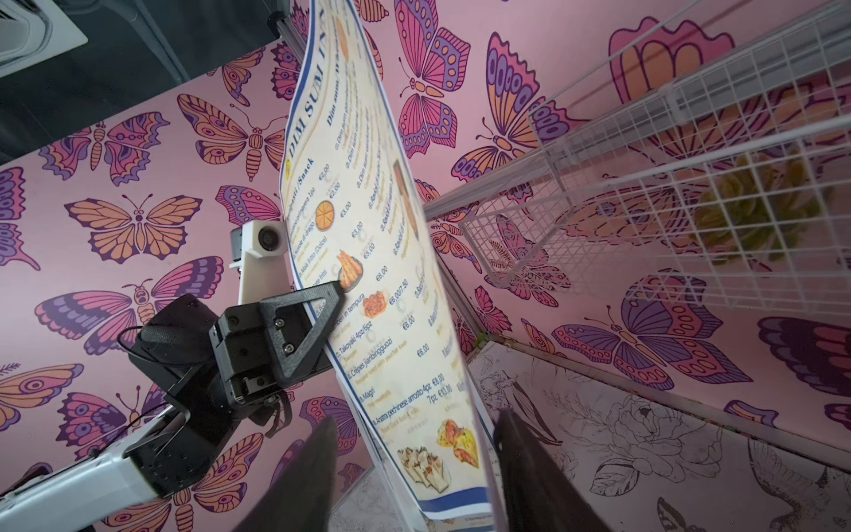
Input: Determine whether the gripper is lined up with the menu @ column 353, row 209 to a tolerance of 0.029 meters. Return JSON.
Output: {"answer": false}
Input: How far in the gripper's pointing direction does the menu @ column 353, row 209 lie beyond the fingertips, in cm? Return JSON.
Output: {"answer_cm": 13.3}
